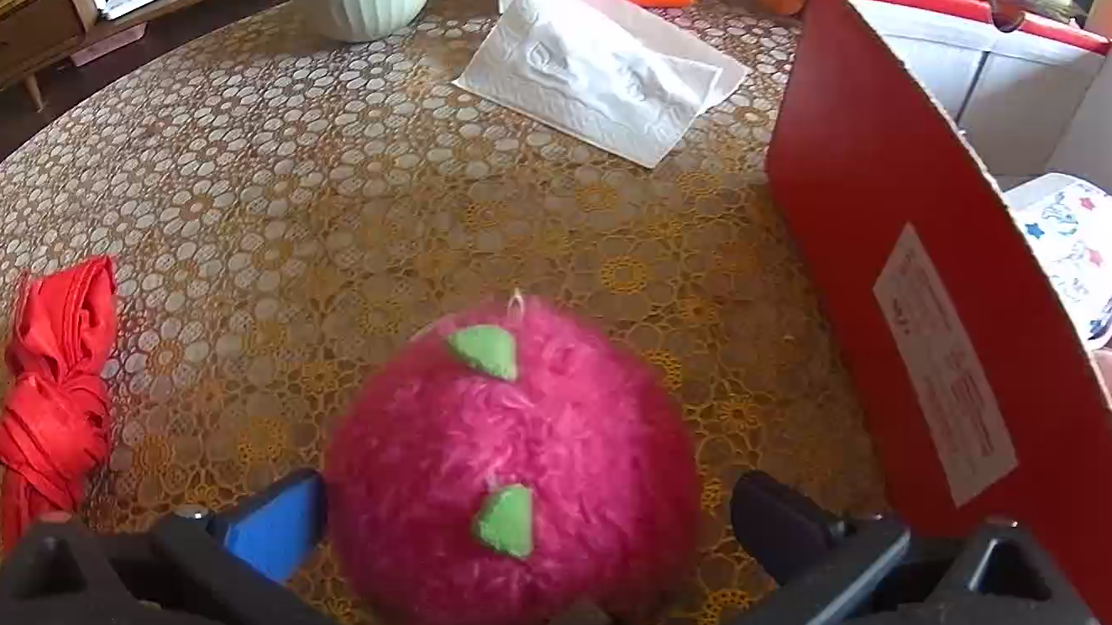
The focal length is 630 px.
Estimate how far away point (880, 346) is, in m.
0.184
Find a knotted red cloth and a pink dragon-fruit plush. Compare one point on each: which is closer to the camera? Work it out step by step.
Knotted red cloth: at (50, 438), depth ~ 16.4 cm
Pink dragon-fruit plush: at (512, 471), depth ~ 12.0 cm
Comparison: 12.0 < 16.4
Closer to the camera: pink dragon-fruit plush
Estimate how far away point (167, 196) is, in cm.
28.4
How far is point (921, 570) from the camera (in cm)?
7.7
